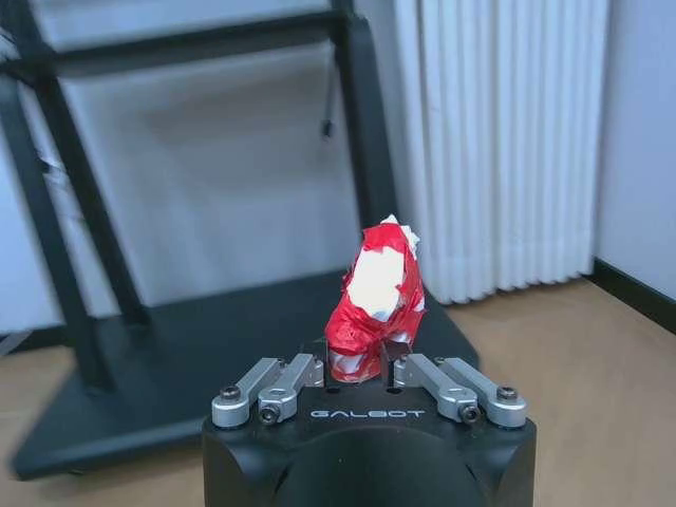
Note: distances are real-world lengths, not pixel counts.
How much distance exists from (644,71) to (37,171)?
95.9cm

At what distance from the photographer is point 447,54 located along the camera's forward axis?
2.304 feet

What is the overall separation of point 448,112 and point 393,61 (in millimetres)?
140

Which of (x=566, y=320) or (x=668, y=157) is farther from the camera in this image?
(x=566, y=320)

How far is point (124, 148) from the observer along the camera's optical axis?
0.83m

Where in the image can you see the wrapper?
(371, 303)

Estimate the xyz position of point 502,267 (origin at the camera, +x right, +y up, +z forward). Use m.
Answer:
(0.357, -0.024, 0.859)

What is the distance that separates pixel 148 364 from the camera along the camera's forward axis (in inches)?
27.28

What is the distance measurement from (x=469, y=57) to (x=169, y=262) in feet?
2.39

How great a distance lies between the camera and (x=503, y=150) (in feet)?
2.55

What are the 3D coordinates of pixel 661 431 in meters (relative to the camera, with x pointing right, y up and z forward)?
(0.438, -0.232, 0.543)

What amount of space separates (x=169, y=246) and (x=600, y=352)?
86.2 centimetres

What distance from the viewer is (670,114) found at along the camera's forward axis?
657 millimetres

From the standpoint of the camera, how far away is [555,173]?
2.619 ft

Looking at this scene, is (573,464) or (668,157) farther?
(668,157)

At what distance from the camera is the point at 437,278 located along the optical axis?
0.85 meters

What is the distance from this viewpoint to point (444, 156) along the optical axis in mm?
768
